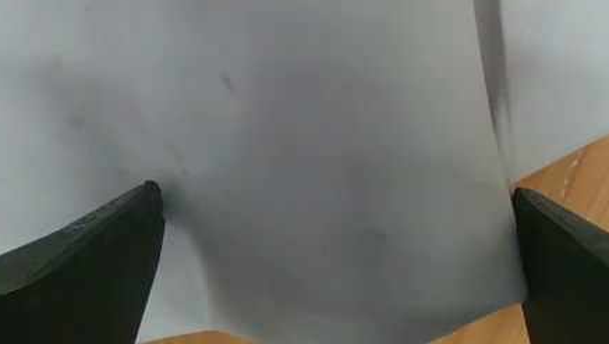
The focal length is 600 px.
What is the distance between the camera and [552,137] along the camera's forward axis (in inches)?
6.04

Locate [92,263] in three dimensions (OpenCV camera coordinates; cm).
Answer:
(-3.7, 1.6, 10.9)

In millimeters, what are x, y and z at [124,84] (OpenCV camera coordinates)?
(-46, -23, 157)

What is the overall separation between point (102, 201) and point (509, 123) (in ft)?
0.377

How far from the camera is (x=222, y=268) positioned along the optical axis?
0.183 metres

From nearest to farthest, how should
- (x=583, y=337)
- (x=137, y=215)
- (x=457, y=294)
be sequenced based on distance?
(x=583, y=337) → (x=137, y=215) → (x=457, y=294)

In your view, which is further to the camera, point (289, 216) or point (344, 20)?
point (289, 216)

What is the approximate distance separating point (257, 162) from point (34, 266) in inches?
2.86

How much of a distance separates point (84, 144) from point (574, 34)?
0.430ft

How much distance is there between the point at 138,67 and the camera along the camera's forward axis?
15.4 centimetres

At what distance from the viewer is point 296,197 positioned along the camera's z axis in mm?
161

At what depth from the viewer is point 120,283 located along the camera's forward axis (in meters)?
0.123

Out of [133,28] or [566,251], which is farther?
[133,28]

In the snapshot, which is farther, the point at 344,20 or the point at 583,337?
the point at 344,20

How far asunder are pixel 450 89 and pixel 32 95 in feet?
0.358

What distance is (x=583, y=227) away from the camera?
0.111 meters

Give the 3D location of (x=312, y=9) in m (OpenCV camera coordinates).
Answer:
(0.002, -0.038, 0.136)

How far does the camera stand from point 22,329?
8.7 centimetres

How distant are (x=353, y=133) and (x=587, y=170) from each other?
7.0cm

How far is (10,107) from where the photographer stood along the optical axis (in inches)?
6.50

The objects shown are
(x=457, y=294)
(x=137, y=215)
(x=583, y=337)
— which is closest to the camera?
(x=583, y=337)

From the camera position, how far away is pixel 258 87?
0.488ft

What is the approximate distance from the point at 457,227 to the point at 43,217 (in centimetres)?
11.8
